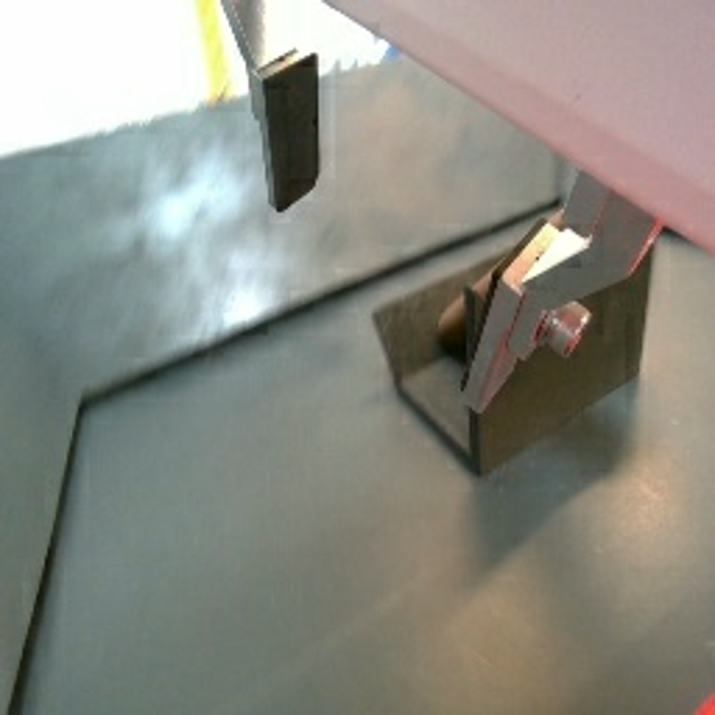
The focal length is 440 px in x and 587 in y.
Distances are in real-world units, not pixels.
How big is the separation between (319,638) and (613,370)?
19.0 centimetres

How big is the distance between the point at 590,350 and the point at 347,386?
0.149m

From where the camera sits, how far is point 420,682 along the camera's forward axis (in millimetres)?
152

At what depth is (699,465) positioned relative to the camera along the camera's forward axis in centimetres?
19.8

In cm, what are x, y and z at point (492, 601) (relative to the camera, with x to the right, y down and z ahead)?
(5.6, 7.0, 16.9)

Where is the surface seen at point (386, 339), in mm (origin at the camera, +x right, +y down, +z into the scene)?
(24, -10, 282)

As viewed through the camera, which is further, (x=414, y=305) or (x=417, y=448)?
(x=414, y=305)

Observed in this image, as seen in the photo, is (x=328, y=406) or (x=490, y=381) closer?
(x=490, y=381)

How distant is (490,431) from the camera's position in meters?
0.212

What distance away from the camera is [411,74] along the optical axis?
508mm

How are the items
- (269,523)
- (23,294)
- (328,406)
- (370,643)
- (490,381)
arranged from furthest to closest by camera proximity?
1. (23,294)
2. (328,406)
3. (269,523)
4. (370,643)
5. (490,381)

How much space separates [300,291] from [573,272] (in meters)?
0.327

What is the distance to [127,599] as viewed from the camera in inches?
7.92

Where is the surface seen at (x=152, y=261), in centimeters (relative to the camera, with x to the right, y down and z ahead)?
(-17.4, -6.6, 38.4)

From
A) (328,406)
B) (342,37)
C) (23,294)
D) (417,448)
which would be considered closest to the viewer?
(417,448)

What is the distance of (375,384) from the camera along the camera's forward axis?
0.297 metres

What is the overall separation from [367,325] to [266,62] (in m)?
0.238

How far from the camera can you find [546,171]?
1.653 ft

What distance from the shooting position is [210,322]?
14.88 inches

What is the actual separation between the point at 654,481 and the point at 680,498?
0.011 m

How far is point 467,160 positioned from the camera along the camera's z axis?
48.5cm

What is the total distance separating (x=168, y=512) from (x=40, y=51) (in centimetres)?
42.7

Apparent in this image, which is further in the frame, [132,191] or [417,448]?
[132,191]
